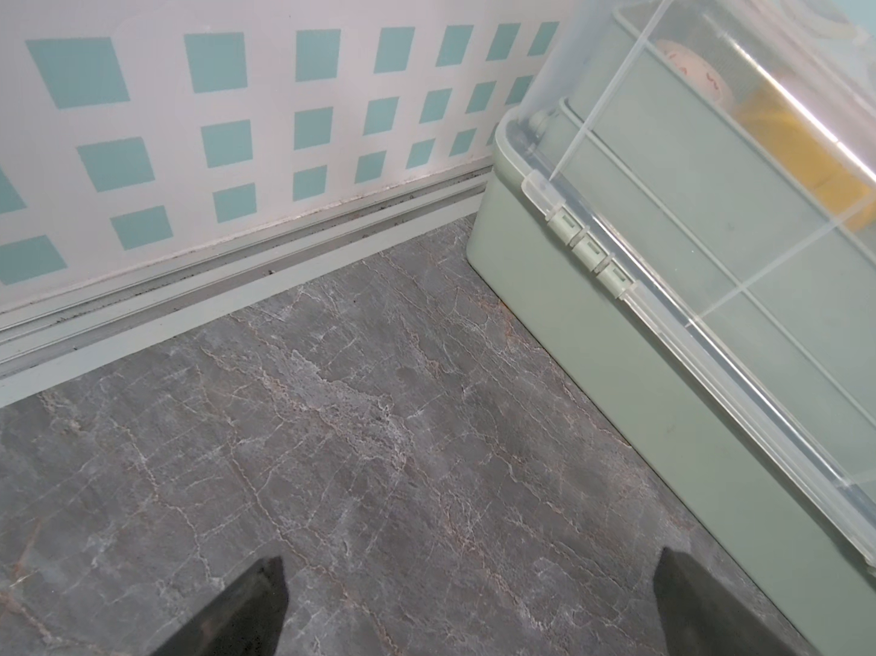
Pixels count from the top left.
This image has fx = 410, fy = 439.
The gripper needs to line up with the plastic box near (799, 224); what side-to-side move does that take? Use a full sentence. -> Compared with the fingertips, the plastic box sits off to the side by 0.139 m right.
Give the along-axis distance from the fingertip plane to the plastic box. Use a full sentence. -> The forward offset of the plastic box from the gripper's fingertips along the gripper's pointing direction is 0.113 m.
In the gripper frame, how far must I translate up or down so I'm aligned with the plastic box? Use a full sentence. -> In the gripper frame, the plastic box's up/down displacement from the approach line is 0.056 m up.
